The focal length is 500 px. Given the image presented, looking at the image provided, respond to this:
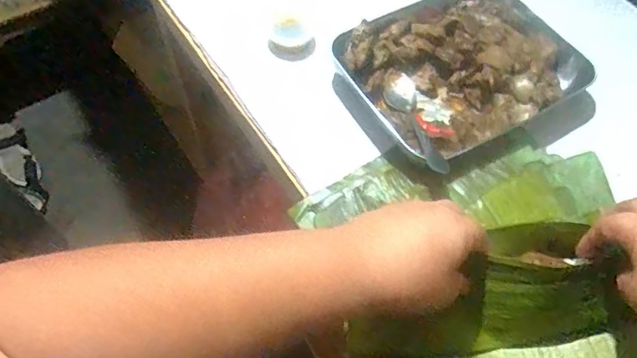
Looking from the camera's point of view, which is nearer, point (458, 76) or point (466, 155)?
point (466, 155)

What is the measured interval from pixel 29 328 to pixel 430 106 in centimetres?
44.9

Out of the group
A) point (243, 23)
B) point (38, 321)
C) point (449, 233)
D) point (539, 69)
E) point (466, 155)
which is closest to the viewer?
point (38, 321)

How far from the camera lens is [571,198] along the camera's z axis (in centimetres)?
49.2

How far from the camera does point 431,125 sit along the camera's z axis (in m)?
0.54

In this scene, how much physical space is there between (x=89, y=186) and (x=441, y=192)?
1.69 metres

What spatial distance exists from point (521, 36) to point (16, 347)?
1.885 feet

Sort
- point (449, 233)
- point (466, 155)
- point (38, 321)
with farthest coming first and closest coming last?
point (466, 155) → point (449, 233) → point (38, 321)

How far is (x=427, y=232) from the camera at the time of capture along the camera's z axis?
0.34m

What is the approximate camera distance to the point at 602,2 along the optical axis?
671 mm

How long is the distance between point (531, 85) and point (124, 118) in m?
1.62

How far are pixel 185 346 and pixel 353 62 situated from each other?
38.3cm

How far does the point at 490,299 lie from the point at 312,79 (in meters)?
0.50

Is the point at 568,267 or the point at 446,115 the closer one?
the point at 568,267

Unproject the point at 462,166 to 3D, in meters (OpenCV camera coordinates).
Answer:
(0.146, -0.013, 0.504)

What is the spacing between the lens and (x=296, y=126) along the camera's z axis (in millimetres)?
806

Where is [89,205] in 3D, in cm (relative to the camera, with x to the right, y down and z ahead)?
(-86.5, 9.9, 187.8)

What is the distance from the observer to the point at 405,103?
0.55m

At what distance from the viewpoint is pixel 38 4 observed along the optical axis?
1.37m

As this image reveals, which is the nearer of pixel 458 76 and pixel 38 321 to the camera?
pixel 38 321

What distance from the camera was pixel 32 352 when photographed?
23.3 cm

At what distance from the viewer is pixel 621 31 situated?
66.3cm

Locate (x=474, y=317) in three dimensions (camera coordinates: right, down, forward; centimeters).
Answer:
(12.7, 11.3, 40.7)
